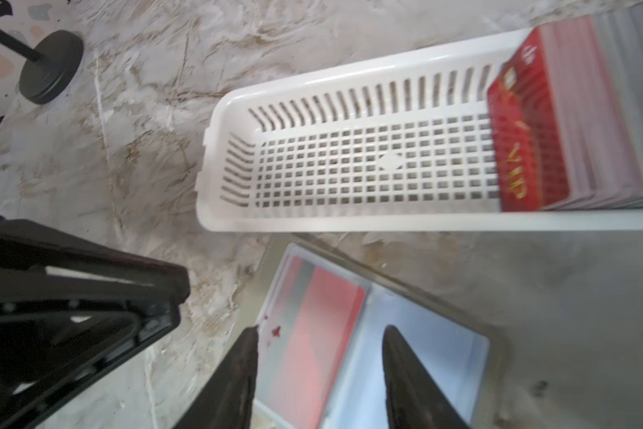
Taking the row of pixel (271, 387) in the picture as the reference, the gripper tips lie above it.
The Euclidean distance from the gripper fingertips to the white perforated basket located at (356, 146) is 14.4 cm.
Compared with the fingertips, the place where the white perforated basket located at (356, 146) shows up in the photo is higher.
